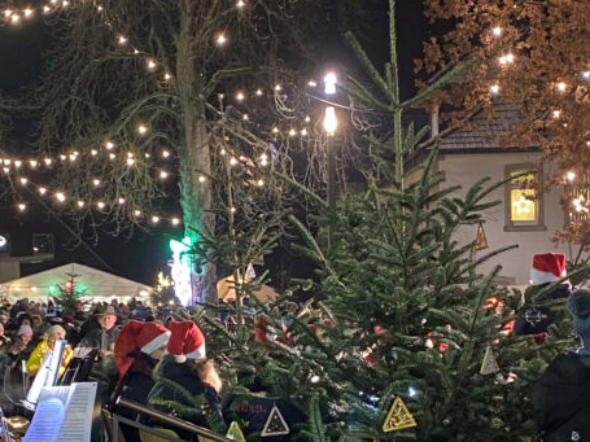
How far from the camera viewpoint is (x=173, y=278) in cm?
2753

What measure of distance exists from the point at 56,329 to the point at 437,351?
7927 mm

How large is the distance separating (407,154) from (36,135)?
22504mm

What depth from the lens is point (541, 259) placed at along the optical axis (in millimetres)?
7295

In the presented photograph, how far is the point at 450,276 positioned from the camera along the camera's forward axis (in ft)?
17.6

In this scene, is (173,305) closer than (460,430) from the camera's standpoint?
No

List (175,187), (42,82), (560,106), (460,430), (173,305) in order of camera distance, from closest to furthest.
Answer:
1. (460,430)
2. (173,305)
3. (560,106)
4. (42,82)
5. (175,187)

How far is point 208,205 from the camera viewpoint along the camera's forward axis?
24.9 m

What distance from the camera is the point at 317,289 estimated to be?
19.3 ft

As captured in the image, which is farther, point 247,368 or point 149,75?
point 149,75

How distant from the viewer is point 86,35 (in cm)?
2546

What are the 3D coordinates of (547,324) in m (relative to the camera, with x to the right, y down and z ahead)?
(1.23, 0.51, 6.04)

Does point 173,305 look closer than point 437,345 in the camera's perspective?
No

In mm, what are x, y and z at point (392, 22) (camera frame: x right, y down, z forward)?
(479, -982, 6105)

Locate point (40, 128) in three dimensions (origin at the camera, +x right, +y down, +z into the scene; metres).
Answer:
(-5.46, -1.98, 26.07)

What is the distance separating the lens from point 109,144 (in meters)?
25.6

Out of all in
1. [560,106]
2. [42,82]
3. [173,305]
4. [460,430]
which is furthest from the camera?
[42,82]

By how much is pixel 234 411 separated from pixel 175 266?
21797 millimetres

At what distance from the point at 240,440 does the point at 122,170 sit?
21.0m

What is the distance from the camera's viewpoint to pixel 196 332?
25.1 ft

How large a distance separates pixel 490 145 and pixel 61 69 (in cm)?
1219

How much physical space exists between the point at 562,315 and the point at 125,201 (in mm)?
20988

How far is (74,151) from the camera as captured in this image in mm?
25879
